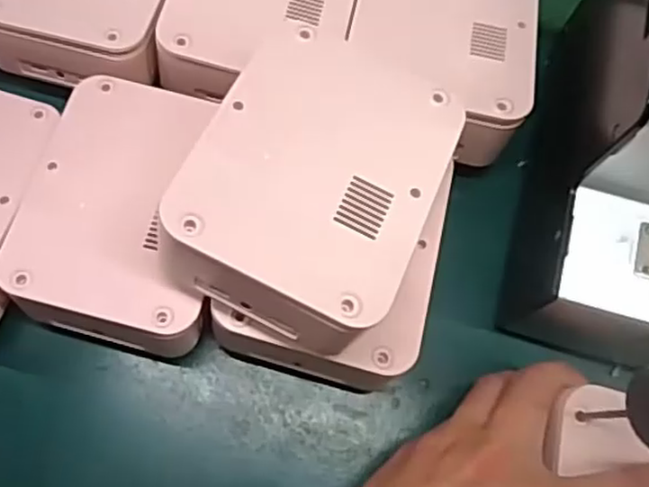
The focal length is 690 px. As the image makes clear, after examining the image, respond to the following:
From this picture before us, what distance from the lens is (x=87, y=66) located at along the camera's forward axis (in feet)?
1.185

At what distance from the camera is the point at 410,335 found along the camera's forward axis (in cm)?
32.2

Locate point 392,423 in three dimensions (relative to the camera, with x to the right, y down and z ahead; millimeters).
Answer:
(34, 92, 363)

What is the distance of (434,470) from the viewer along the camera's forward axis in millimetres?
289

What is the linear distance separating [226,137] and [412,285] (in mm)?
114

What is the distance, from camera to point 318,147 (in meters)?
0.288

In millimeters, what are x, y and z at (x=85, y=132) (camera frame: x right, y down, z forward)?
(-121, -56, 336)

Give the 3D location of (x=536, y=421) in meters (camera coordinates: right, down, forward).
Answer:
(0.089, 0.076, 0.307)

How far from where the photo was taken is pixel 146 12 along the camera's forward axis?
0.354 meters

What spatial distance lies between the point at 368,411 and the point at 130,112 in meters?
0.197

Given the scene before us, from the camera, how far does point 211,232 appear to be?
0.856 ft

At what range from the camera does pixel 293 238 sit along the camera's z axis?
26.9cm

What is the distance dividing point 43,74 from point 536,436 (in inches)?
12.39

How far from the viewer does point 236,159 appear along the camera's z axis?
276mm

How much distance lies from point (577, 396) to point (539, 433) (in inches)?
0.96

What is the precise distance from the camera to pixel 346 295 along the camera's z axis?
264 mm

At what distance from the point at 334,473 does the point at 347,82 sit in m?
0.192
